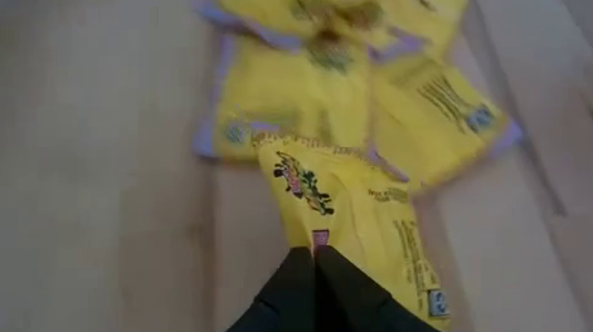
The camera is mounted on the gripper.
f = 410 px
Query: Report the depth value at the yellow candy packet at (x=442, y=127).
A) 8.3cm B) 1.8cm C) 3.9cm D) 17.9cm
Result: D
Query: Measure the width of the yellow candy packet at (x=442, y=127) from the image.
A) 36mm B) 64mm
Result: B
